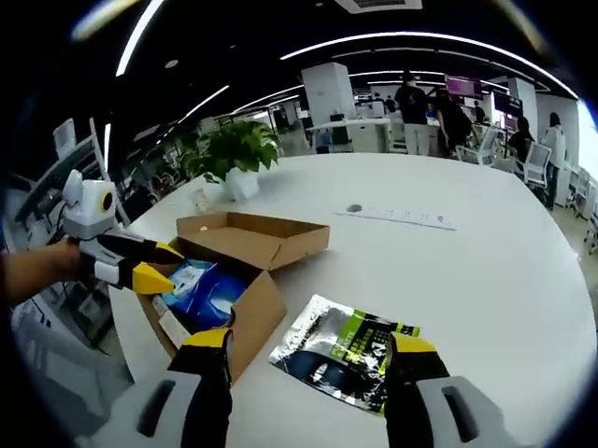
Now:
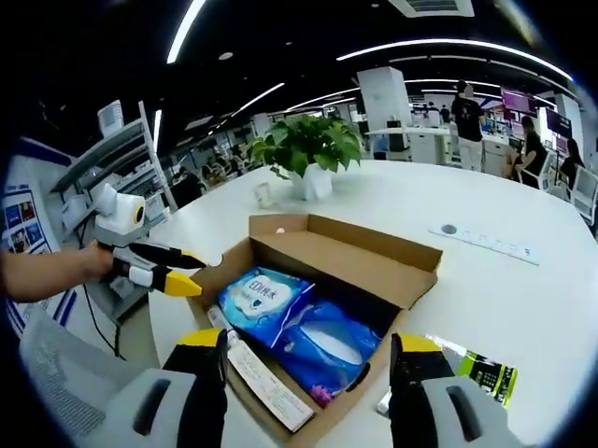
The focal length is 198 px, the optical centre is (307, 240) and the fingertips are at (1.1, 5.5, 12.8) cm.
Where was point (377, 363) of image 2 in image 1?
[245, 312]
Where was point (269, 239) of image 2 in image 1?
[192, 236]
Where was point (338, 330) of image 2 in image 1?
[231, 295]
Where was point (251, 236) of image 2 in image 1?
[179, 235]
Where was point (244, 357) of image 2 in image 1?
[170, 322]
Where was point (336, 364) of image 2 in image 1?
[224, 317]
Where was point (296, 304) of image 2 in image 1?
[203, 279]
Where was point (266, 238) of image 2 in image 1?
[191, 235]
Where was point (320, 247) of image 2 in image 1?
[231, 238]
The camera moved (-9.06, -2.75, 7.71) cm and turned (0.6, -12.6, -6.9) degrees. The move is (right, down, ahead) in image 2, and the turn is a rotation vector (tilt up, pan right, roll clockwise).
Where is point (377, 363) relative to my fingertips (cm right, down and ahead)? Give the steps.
In image 1: (245, 312)
Lens distortion: too large to triangulate
Estimated depth ≈ 13.5 cm
Right of the camera ≈ 5.8 cm
Down from the camera ≈ 10.3 cm
From the fingertips = (right, down, depth) - fingertips = (5.8, 10.3, 13.5) - (1.1, 5.5, 12.8) = (4.7, 4.8, 0.7) cm
Between the fingers? no
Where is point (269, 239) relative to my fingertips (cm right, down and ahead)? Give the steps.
In image 1: (192, 236)
Lens distortion: too large to triangulate
Estimated depth ≈ 34.3 cm
Right of the camera = (x - centre x) * depth / focal length = (269 - 307) * 34.3 / 198 = -6.6 cm
Down from the camera = (y - centre y) * depth / focal length = (239 - 240) * 34.3 / 198 = -0.2 cm
From the fingertips = (right, down, depth) - fingertips = (-6.6, -0.2, 34.3) - (1.1, 5.5, 12.8) = (-7.7, -5.7, 21.5) cm
Between the fingers? no
